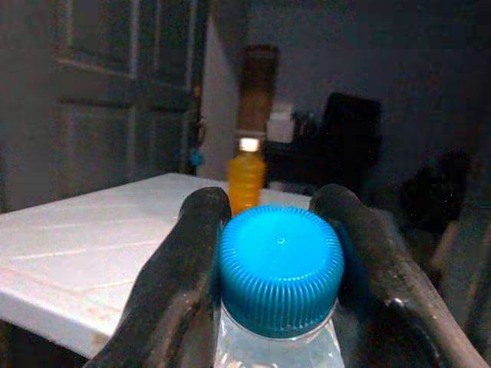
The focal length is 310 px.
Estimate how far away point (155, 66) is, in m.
0.999
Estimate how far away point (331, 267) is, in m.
0.067
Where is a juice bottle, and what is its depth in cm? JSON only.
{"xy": [248, 166], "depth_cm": 53.8}
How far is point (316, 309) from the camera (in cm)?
6.5
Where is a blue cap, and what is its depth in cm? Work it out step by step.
Pixel: (281, 261)
Edge pixels: (281, 207), (281, 337)
Span in the image = 337 - 207 = 130 px
Actual span: about 3.1 cm
Depth = focal length * actual span / span in the image = 310 * 3.1 / 130 = 7.4 cm
